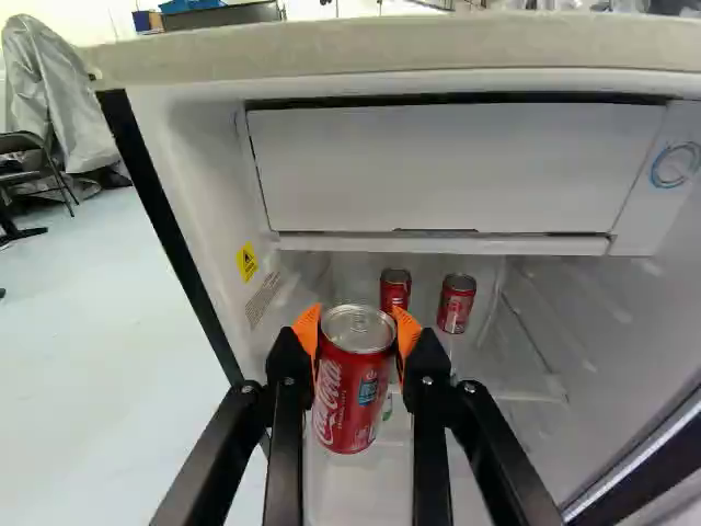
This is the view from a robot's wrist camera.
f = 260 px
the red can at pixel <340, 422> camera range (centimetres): 14.8
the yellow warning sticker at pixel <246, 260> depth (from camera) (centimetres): 24.9
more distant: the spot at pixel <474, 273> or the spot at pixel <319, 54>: spot at pixel <474, 273>
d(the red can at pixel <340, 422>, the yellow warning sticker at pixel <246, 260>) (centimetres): 17.0
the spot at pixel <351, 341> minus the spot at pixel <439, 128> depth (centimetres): -7.6
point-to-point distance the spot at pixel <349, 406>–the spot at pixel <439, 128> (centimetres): 21.3
